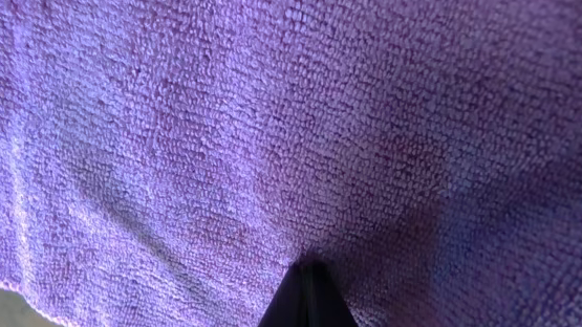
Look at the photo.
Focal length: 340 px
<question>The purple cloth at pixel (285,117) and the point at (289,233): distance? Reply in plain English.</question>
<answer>Approximately 3.0 centimetres.</answer>
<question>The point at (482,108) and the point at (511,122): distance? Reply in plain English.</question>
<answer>Approximately 0.6 centimetres.</answer>
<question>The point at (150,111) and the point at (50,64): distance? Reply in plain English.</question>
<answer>Approximately 3.1 centimetres.</answer>
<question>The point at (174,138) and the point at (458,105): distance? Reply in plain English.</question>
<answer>Approximately 6.9 centimetres.</answer>
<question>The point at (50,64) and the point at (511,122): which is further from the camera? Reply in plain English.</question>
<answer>My answer is the point at (50,64).</answer>
